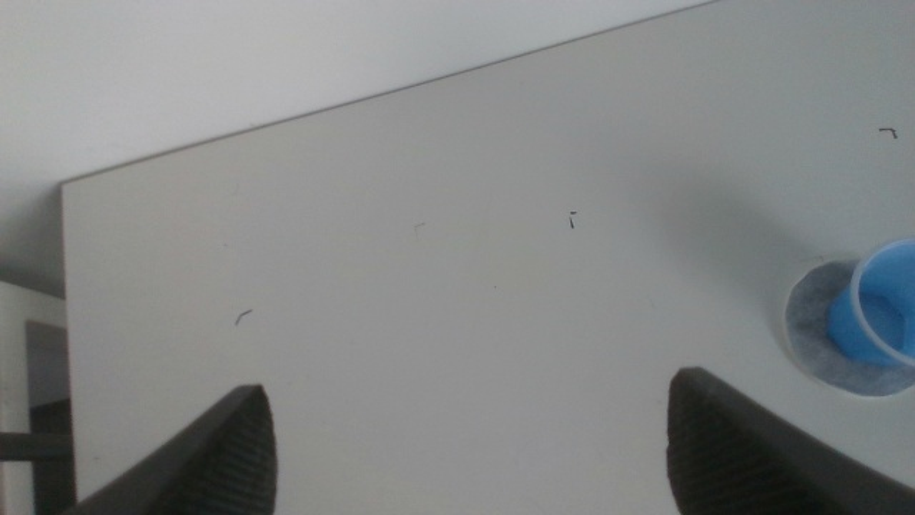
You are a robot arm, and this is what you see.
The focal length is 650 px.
the cup near 868,335 left or right of hand = Right
forward end effector travel left to the cup near 868,335 = 22 cm
